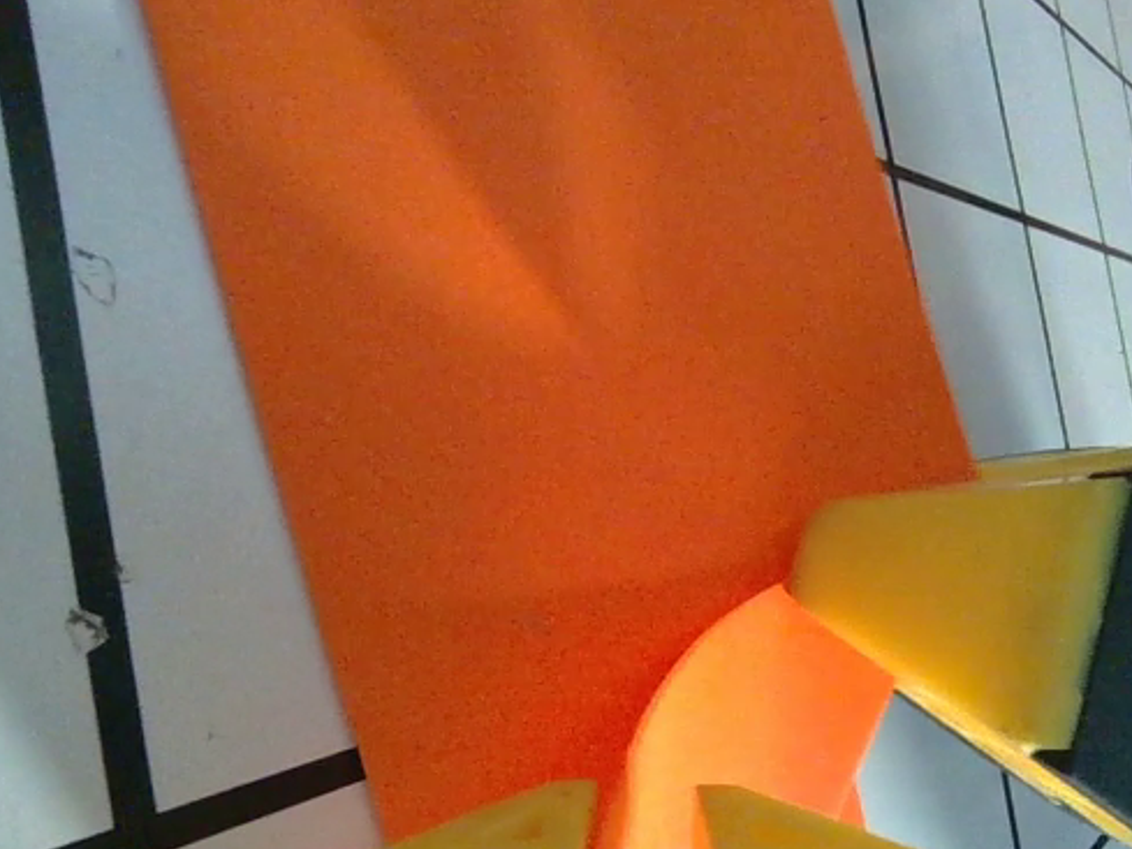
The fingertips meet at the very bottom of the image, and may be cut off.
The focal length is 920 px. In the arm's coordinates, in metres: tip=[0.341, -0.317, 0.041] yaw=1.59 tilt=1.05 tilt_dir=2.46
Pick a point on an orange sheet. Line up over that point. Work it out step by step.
Orange sheet: pixel (575, 311)
Where the gripper would land: (470, 813)
Offset right in the picture ≈ 0.009 m
Offset up in the picture ≈ 0.069 m
Picture right, in the arm's axes = (cos(yaw), sin(yaw)) = (cos(1.59), sin(1.59)) = (-0.019, 1.000)
Picture up, in the arm's axes = (-sin(yaw), cos(yaw)) = (-1.000, -0.019)
Move = offset right * picture right + offset up * picture up = 0.009 * (-0.019, 1.000) + 0.069 * (-1.000, -0.019) = (-0.069, 0.008) m
Target = tip + move = (0.341, -0.317) + (-0.069, 0.008) = (0.272, -0.309) m
Length of the move = sqrt((-0.069)^2 + 0.008^2) = 0.069 m
Lined up before moving (within 0.02 m)? 0.069 >= 0.02, so no
